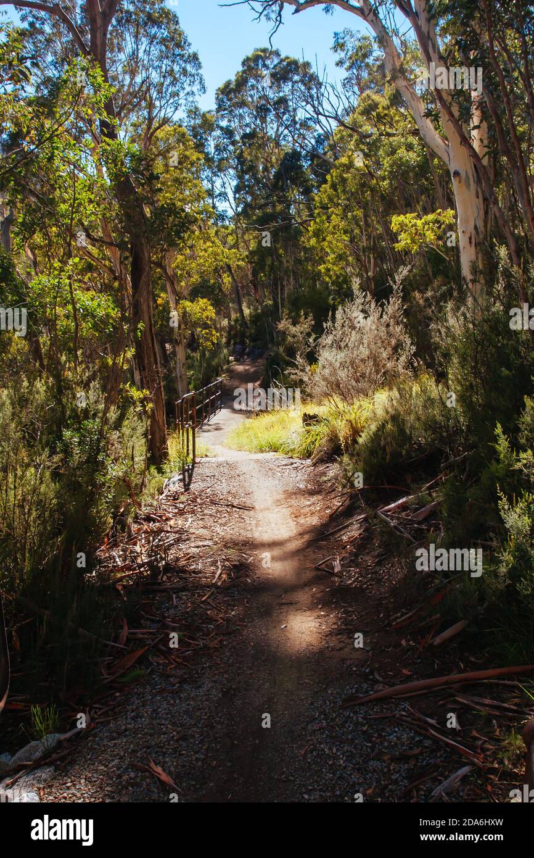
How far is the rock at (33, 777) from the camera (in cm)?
268.2
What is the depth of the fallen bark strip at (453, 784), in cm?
237.1
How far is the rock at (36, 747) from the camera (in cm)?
289.8
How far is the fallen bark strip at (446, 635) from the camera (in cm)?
332.2
